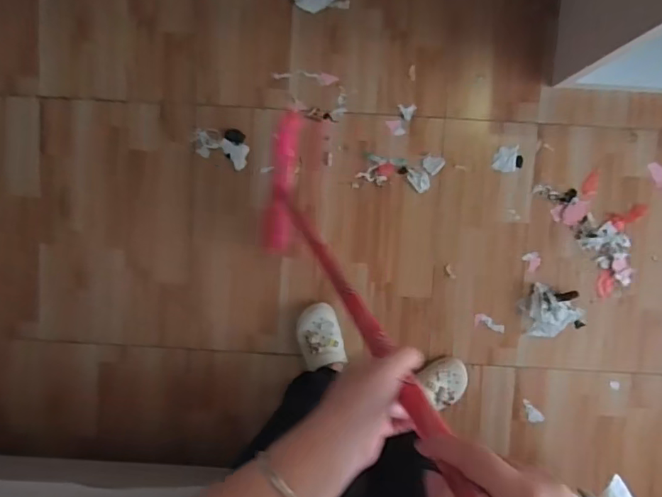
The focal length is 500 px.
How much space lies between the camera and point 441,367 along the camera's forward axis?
119.9 cm

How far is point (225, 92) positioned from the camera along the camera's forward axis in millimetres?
1197

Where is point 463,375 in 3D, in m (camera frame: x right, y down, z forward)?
(0.315, 0.301, 1.186)

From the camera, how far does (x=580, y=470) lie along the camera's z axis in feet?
4.081

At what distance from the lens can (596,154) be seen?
1.193 metres

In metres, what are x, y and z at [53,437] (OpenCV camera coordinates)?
(-0.669, 0.456, 1.214)

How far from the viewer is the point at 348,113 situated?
1.189 m

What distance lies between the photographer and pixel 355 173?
3.952 ft

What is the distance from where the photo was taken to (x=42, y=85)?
1.180 m

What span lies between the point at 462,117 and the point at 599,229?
426 mm

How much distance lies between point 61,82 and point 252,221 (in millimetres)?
539

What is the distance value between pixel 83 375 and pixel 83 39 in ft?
2.568

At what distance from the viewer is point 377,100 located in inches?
46.55

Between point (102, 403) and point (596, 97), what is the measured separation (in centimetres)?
139.8

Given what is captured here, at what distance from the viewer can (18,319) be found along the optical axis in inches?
47.93

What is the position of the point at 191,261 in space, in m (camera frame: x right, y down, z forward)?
(-0.341, 0.032, 1.232)

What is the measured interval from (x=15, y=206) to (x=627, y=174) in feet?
4.748

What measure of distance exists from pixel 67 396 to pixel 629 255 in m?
1.403
